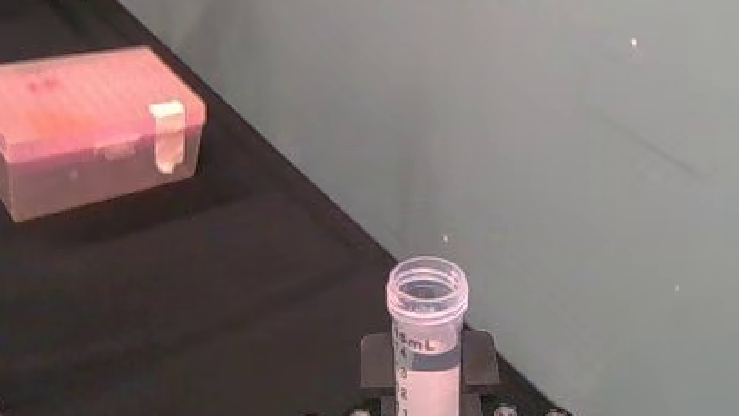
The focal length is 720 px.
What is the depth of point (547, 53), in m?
0.751
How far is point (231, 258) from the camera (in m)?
0.411
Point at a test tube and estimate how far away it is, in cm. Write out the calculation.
Location: (431, 349)
Endpoints: (396, 378), (460, 378)
Size in pixels = 460 - 396 = 64 px
Actual size ~ 1.3 cm
Depth = focal length * actual size / size in pixels = 720 * 1.3 / 64 = 14.6 cm
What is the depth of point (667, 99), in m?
0.667
